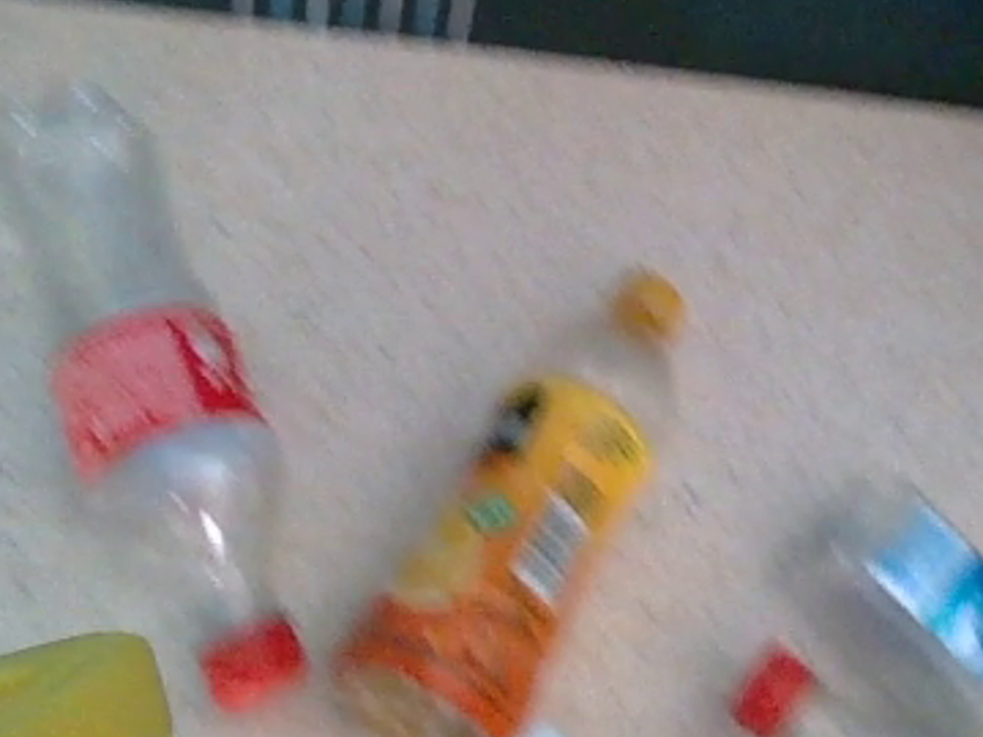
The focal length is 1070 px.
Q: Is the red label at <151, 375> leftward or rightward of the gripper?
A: Left.
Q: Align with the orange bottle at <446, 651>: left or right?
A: Left.
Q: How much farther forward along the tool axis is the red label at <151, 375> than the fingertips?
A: Approximately 22.8 centimeters.
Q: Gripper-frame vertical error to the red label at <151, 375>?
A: Down: 10.5 centimeters.
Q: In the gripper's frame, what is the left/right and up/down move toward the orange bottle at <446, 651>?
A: Left: 5.4 centimeters; down: 16.1 centimeters.
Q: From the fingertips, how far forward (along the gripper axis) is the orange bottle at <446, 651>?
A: Approximately 16.6 centimeters.
